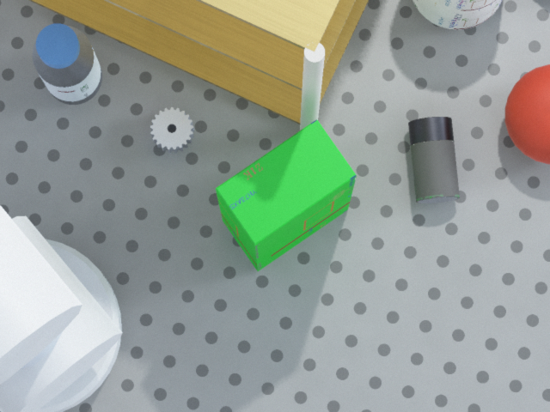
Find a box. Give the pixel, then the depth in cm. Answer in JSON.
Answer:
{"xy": [286, 195], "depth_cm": 140.2}

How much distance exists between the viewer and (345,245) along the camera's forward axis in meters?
1.580

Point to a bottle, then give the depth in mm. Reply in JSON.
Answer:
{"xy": [67, 63], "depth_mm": 1481}

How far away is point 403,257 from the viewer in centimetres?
157.9

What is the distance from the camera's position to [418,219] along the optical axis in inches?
62.30

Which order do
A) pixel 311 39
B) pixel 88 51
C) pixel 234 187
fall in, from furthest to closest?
1. pixel 88 51
2. pixel 234 187
3. pixel 311 39

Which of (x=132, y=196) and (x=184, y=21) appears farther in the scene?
(x=132, y=196)

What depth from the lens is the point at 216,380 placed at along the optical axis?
1.567 m

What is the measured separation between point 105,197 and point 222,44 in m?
0.194

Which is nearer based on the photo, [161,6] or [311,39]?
[311,39]

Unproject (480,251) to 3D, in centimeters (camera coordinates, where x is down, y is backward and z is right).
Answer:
(3.5, -157.9, 15.5)

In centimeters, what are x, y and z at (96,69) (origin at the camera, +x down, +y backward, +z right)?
(-10.1, -155.1, -13.2)

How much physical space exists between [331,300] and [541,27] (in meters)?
0.266

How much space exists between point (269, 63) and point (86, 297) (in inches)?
8.17

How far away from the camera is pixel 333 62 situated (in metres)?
1.591

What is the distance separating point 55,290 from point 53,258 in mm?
282

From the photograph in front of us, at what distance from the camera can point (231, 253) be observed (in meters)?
1.579

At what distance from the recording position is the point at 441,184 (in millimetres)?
1553

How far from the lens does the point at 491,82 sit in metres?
1.596
